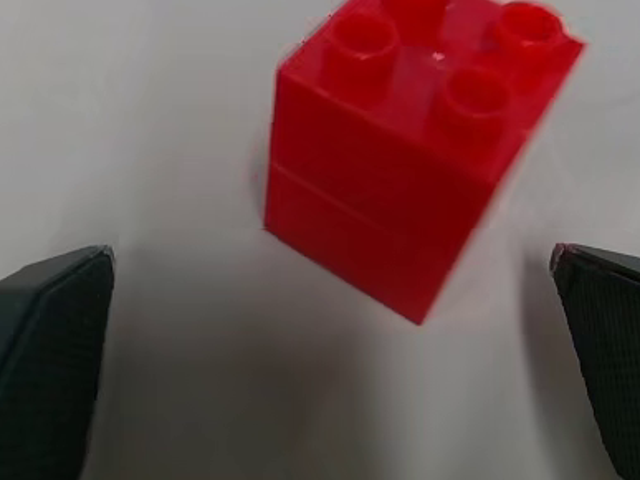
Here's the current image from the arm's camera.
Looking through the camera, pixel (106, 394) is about 9.1 centimetres away.
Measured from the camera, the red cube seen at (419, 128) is 7.7 centimetres away.
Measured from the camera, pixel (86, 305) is 8.1 centimetres away.
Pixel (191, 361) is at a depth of 9.6 centimetres.
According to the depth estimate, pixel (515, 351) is 10.3 centimetres from the camera.
